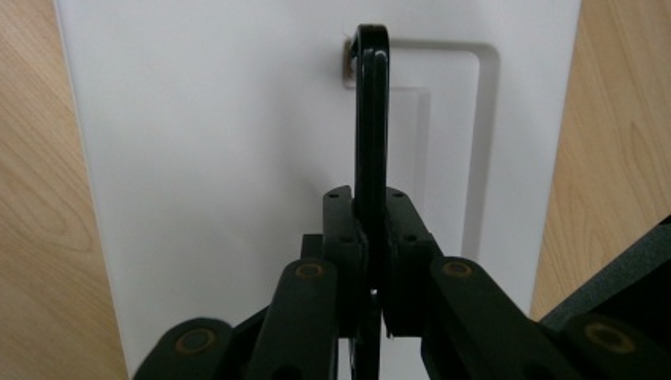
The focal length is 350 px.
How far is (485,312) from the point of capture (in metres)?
0.058

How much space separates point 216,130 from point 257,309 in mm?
98

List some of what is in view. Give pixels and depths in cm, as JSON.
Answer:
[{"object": "lid", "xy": [206, 159], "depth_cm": 16.6}]

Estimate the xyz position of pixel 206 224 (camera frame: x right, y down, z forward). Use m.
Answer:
(-0.065, 0.017, 0.173)

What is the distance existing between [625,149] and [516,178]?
8.1cm

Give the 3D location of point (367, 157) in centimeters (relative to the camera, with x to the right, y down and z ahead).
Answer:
(0.8, -0.8, 8.2)

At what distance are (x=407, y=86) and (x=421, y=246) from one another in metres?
0.125

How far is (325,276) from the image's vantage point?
0.227 ft

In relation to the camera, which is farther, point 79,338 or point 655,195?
point 655,195

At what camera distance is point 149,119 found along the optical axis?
0.514 ft

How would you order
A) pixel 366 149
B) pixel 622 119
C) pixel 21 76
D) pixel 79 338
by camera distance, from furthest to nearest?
pixel 622 119
pixel 79 338
pixel 21 76
pixel 366 149

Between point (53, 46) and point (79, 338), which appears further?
point (79, 338)

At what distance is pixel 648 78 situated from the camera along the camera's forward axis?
0.211 metres

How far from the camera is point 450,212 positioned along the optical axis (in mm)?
202

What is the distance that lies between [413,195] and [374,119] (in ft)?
0.398

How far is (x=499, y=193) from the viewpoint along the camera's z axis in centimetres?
20.6

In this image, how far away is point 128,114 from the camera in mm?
154

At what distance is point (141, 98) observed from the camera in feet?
0.506
